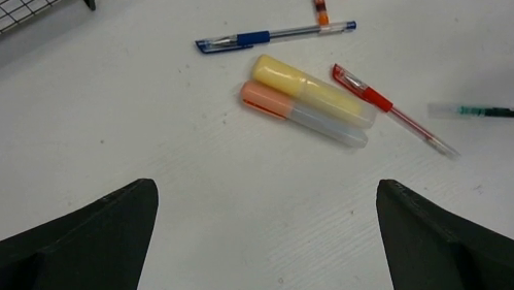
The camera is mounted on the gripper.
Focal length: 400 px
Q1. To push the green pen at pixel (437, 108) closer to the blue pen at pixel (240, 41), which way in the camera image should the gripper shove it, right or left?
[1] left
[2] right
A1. [1]

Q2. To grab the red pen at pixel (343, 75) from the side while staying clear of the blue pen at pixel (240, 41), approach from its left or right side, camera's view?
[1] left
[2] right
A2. [2]

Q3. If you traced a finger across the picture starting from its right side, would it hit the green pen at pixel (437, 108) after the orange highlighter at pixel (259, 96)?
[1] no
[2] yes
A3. [1]

